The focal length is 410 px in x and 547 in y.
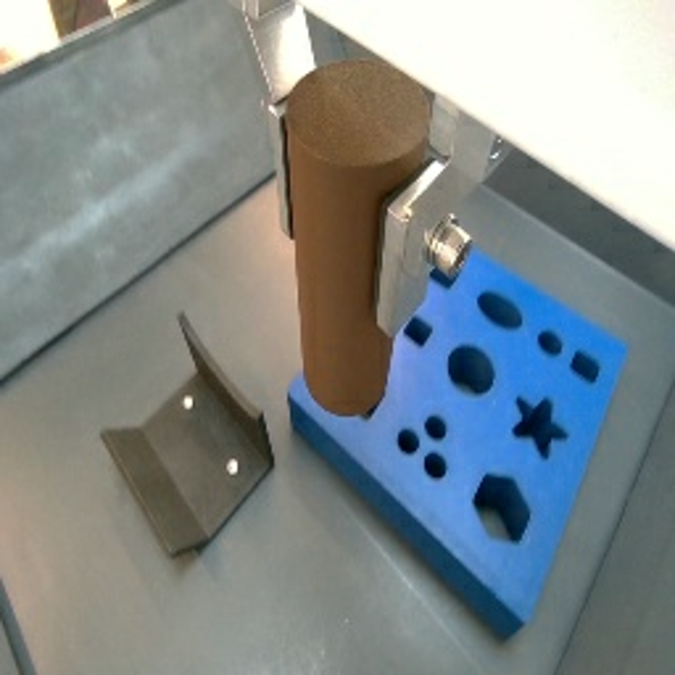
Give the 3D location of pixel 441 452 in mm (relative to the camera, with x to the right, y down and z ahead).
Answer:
(92, 71, 339)

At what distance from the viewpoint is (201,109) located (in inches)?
21.92

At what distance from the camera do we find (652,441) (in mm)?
381

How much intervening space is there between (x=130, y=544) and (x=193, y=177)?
351mm

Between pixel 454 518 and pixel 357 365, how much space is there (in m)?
0.206

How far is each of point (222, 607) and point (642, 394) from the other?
1.414 ft

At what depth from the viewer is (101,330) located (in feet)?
1.568

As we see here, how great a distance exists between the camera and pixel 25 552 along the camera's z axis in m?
0.363

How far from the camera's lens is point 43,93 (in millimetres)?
474

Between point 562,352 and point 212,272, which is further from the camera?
point 212,272

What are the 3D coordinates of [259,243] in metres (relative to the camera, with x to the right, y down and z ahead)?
(-0.091, -0.091, 0.536)

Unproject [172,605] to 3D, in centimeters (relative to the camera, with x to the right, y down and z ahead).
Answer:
(-13.0, 16.7, 33.8)

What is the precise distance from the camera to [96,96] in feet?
1.635

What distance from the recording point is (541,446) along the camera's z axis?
14.56 inches

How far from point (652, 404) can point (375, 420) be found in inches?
11.36

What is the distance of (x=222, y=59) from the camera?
22.54 inches

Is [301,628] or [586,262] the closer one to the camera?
[301,628]

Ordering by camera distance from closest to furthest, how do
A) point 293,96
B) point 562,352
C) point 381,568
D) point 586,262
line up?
1. point 293,96
2. point 381,568
3. point 562,352
4. point 586,262

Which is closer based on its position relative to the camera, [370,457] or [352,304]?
[352,304]

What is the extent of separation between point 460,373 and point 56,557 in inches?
15.53

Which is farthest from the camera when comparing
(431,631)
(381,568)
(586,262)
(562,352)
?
(586,262)

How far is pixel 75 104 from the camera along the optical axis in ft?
1.602

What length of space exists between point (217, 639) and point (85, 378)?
0.261 m
